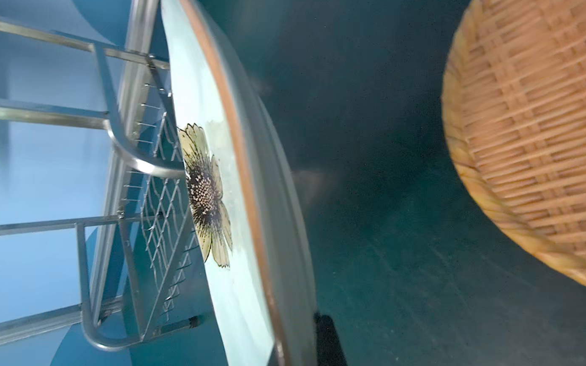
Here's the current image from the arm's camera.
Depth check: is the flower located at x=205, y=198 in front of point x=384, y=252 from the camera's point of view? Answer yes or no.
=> Yes.
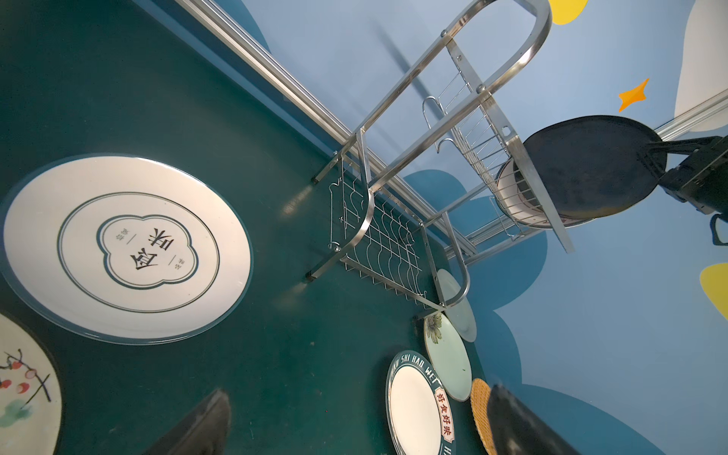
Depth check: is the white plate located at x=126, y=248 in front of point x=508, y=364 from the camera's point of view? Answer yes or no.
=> Yes.
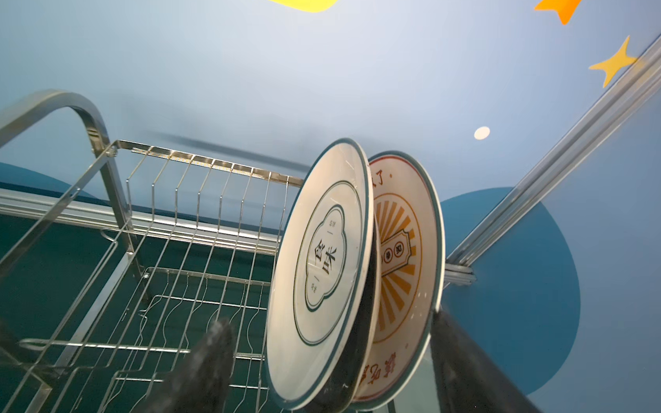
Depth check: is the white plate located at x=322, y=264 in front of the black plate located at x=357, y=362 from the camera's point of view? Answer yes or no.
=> No.
